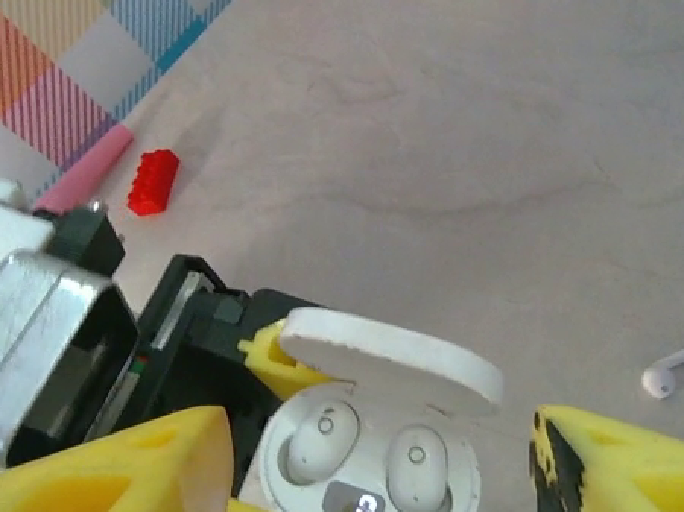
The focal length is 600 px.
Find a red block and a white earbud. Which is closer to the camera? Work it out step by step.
Red block: at (152, 186), depth ≈ 56.2 cm
White earbud: at (658, 377), depth ≈ 31.6 cm
Compare the depths: 31.6 < 56.2
Answer: white earbud
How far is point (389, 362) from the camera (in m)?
0.136
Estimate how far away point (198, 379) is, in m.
0.189
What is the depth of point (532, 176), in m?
0.429
